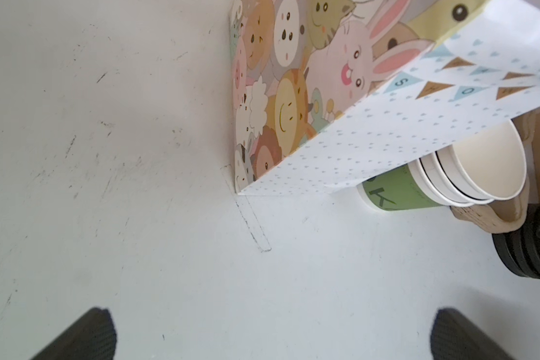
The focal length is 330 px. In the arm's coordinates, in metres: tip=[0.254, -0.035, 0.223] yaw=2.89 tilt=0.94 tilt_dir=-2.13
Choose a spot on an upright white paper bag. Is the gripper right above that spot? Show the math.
Upright white paper bag: at (365, 26)
Where the gripper would land: (173, 308)
Offset right in the image ≈ 0.044 m
Offset up in the image ≈ 0.115 m
Image right, in the arm's axes = (cos(yaw), sin(yaw)) = (cos(2.89), sin(2.89)) = (-0.969, 0.249)
Image up, in the arm's axes = (-sin(yaw), cos(yaw)) = (-0.249, -0.969)
Move = offset right * image right + offset up * image up = 0.044 * (-0.969, 0.249) + 0.115 * (-0.249, -0.969) = (-0.071, -0.100) m
Target = tip + move = (0.254, -0.035) + (-0.071, -0.100) = (0.183, -0.135) m
Distance to move = sqrt((-0.071)^2 + (-0.100)^2) = 0.123 m
Lined up (within 0.02 m)? 0.123 >= 0.02, so no
